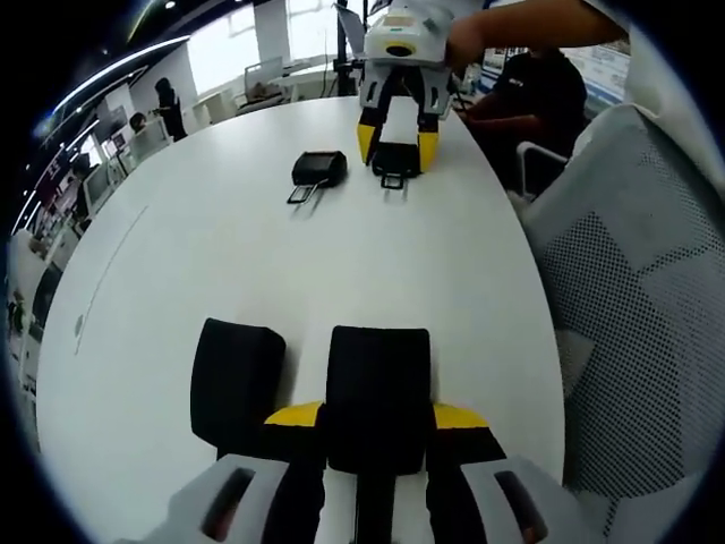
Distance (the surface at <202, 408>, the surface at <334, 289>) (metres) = 0.115
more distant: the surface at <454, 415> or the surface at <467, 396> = surface at <467, 396>
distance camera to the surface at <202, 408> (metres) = 0.092
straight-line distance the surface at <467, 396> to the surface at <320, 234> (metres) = 0.162
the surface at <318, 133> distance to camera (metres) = 0.312
